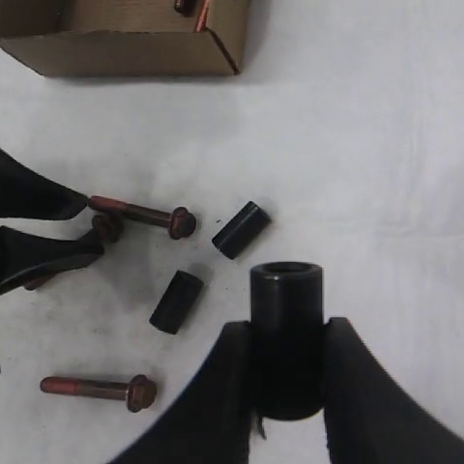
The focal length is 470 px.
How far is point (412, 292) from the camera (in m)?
0.249
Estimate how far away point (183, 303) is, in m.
0.274
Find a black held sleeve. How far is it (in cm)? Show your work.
Position in the image: (287, 330)
Opposite edges: (287, 262), (287, 420)
Span in pixels = 420 - 262 = 158 px
Physical span ≈ 3.6 cm
Distance from the camera = focal length * physical span / span in pixels = 470 * 3.6 / 158 = 10.7 cm
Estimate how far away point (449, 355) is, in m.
0.240
